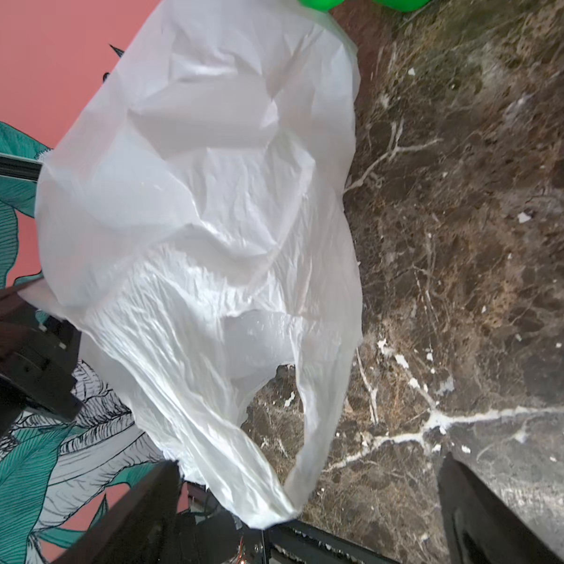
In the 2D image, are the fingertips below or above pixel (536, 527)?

above

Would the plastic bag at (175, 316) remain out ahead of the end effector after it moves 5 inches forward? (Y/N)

N

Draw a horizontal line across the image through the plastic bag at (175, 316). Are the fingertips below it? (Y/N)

Y

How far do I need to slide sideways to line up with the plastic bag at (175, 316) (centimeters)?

left 7.1 centimeters

